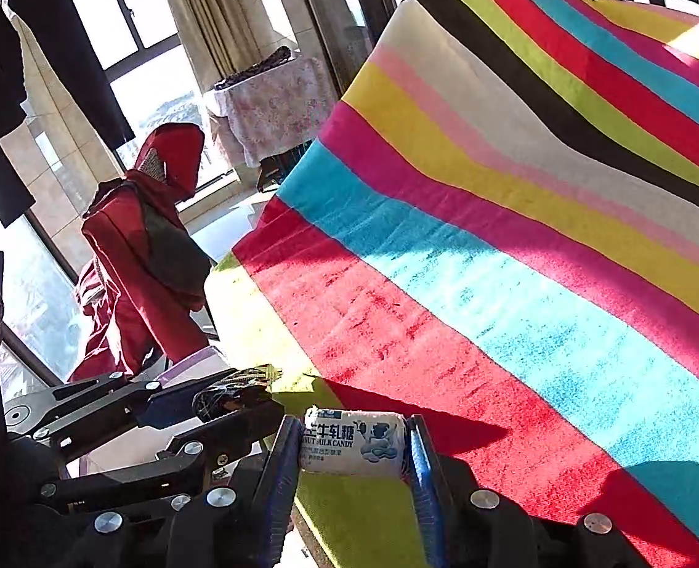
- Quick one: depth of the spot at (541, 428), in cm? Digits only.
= 13.4
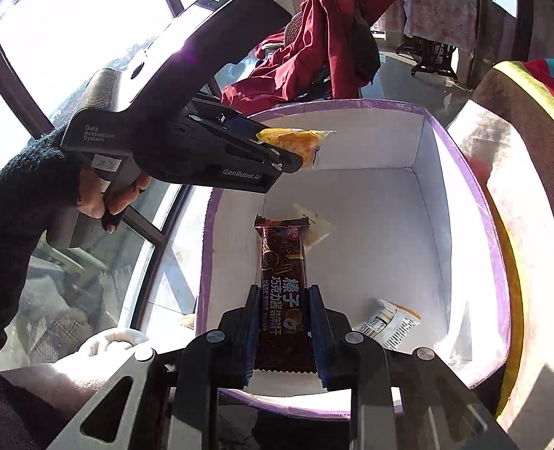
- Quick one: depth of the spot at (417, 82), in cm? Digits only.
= 123.6
